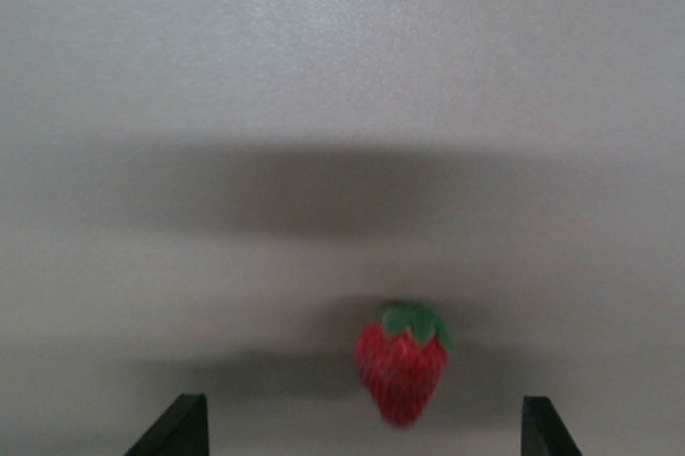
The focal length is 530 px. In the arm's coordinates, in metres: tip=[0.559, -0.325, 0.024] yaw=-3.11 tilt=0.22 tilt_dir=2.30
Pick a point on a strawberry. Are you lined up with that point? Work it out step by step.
Strawberry: at (402, 350)
Spot straight below the gripper: (362, 380)
Offset right in the image: about 0.013 m
Offset up in the image: about 0.013 m
Image right, in the arm's axes = (cos(yaw), sin(yaw)) = (cos(-3.11), sin(-3.11)) = (-1.000, -0.032)
Image up, in the arm's axes = (-sin(yaw), cos(yaw)) = (0.032, -1.000)
Move = offset right * image right + offset up * image up = 0.013 * (-1.000, -0.032) + 0.013 * (0.032, -1.000) = (-0.013, -0.013) m
New position = tip + move = (0.559, -0.325) + (-0.013, -0.013) = (0.546, -0.338) m
Length of the move = sqrt((-0.013)^2 + (-0.013)^2) = 0.018 m
Lined up (within 0.02 m)? 0.018 < 0.02, so yes
